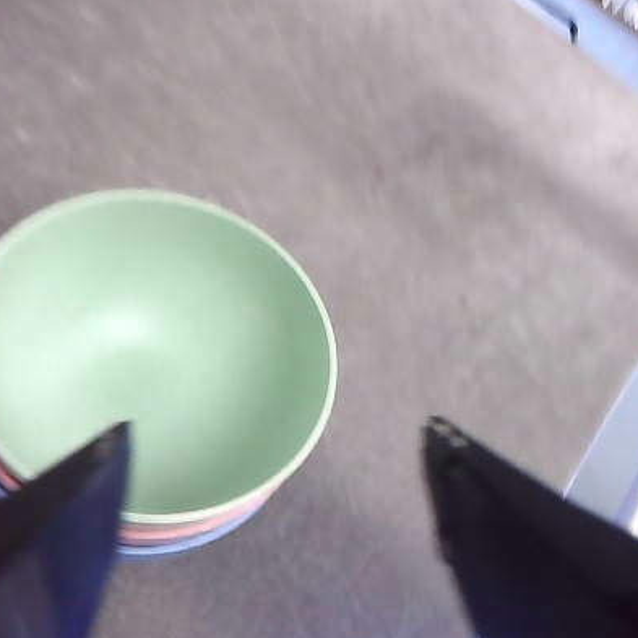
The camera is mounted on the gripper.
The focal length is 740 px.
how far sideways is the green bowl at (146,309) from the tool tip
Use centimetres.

Left by 7.0 centimeters.

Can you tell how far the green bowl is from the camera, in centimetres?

38.7 centimeters.

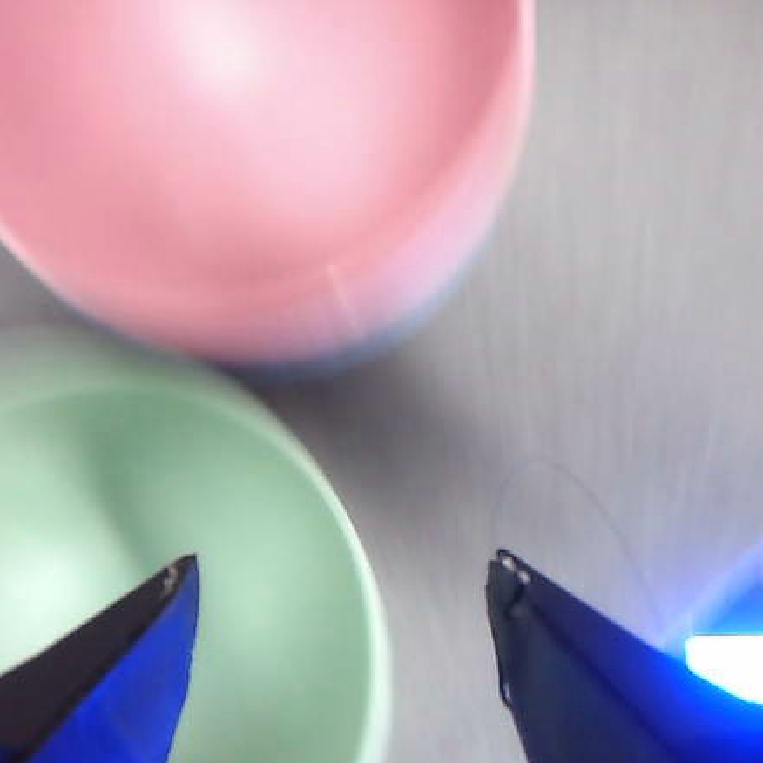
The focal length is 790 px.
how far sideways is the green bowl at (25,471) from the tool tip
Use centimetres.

Left by 9.5 centimeters.

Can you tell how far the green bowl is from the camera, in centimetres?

23.5 centimeters.

